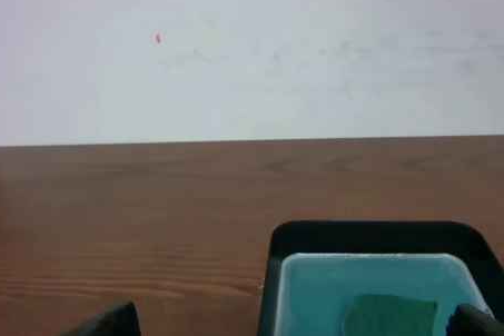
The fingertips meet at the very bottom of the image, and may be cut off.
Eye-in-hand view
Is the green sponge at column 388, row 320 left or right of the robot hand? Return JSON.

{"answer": "right"}

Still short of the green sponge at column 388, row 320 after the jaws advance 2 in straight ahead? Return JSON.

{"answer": true}

